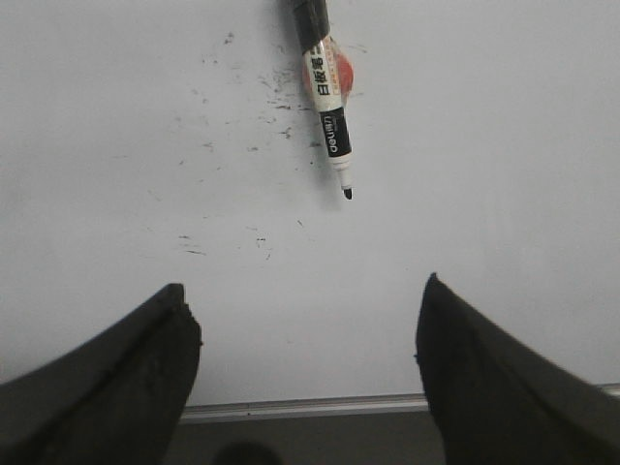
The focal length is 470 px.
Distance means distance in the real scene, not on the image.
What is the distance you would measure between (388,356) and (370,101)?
0.660 ft

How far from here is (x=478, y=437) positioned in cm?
8.4

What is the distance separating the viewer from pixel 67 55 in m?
0.278

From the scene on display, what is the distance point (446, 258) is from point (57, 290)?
27.9 centimetres

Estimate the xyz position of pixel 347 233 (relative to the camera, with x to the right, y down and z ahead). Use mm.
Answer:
(25, 16, 331)

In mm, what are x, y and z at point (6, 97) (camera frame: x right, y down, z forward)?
(-182, -68, 287)

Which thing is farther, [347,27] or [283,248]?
[283,248]

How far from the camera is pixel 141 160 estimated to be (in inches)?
12.03

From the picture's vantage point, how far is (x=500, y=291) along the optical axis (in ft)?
1.156

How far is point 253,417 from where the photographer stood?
1.304 feet

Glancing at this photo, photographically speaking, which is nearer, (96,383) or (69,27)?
(96,383)

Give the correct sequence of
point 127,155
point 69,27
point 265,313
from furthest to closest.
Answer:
point 265,313 → point 127,155 → point 69,27

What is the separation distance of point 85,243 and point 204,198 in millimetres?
90

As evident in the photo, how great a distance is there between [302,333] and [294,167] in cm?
13.5

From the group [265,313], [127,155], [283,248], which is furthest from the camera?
[265,313]

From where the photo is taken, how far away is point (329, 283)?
0.347 meters

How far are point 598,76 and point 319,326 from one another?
0.250 meters

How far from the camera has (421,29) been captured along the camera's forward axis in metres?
0.278

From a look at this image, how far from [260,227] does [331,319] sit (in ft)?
0.306

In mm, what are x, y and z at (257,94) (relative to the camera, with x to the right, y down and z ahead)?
(-33, -71, 291)

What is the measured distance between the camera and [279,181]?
0.314 metres

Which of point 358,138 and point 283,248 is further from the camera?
point 283,248

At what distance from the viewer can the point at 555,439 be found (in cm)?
6.4
